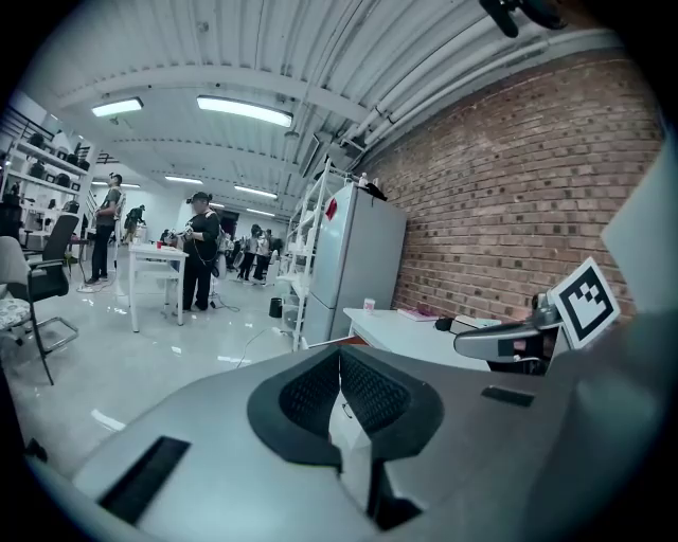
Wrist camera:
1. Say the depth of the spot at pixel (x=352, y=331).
approx. 84.9 cm
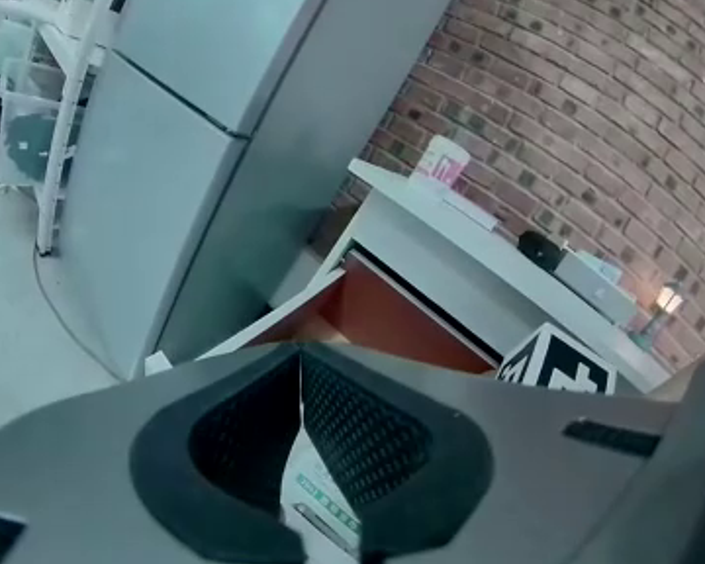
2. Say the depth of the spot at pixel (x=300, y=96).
approx. 39.7 cm
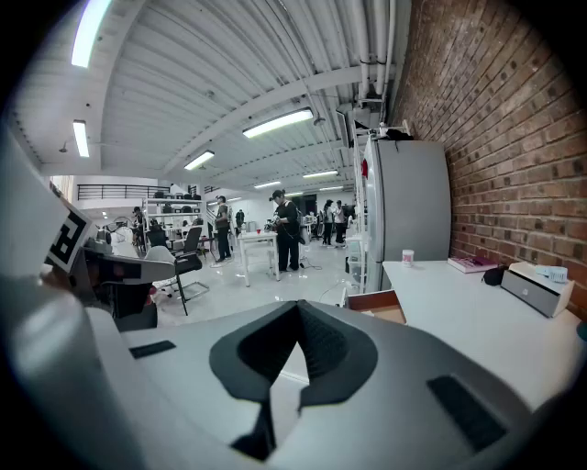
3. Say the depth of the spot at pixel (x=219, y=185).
approx. 420.6 cm
